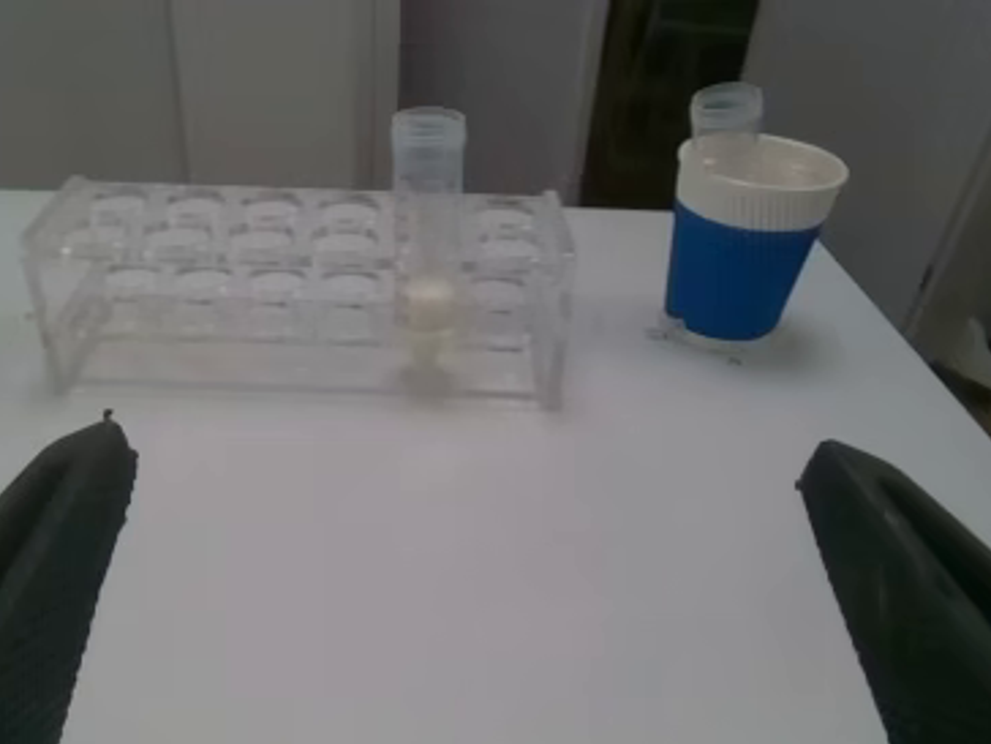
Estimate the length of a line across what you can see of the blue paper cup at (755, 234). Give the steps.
Physical size ≈ 10.0 cm
Edges: (744, 342), (766, 136)
Size in the image = √((766 − 744)² + (342 − 136)²) = 207 px
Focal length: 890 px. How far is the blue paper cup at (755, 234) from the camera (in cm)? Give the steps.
Depth = focal length × physical size ÷ size in the image = 890 × 10.0 ÷ 207 = 43.0 cm
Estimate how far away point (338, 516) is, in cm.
35.1
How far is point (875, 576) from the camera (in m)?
0.104
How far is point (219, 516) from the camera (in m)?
0.350
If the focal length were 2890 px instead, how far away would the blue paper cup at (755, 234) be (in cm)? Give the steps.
Depth = focal length × physical size ÷ size in the image = 2890 × 10.0 ÷ 207 = 139.6 cm
